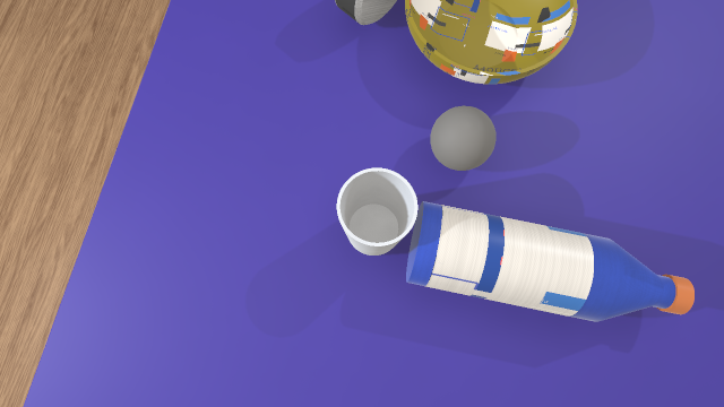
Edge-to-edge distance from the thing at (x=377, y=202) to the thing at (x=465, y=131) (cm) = 5.6
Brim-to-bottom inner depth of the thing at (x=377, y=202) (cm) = 7.9
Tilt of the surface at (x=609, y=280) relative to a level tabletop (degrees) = 10
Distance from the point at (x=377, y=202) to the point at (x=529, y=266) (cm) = 14.1
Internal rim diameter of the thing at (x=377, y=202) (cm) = 5.5
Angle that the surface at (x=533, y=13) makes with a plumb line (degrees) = 52
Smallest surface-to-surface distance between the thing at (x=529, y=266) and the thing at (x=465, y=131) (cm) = 4.0
